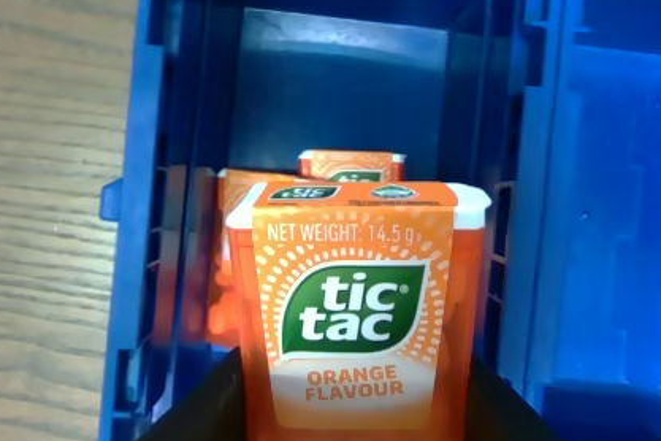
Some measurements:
tool tip to the orange box near (359, 254) - 1.4 in.
